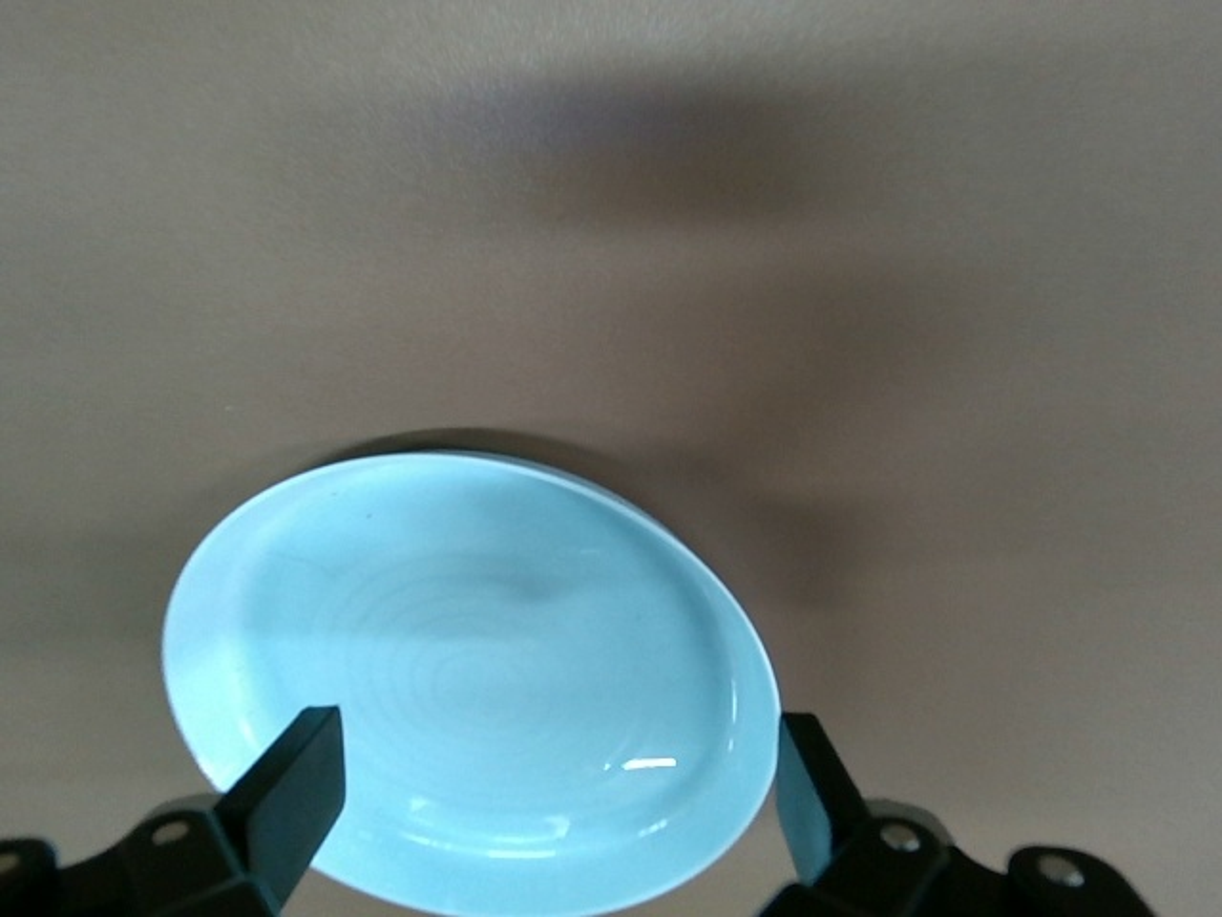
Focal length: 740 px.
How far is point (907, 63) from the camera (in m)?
0.155
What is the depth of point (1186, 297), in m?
0.173
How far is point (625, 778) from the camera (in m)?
0.250
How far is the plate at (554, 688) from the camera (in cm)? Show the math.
Physical size ≈ 18.4 cm
Opposite edges: (167, 683), (774, 683)
Size in pixels = 774 − 167 = 607 px
Depth = focal length × physical size ÷ size in pixels = 740 × 18.4 ÷ 607 = 22.4 cm
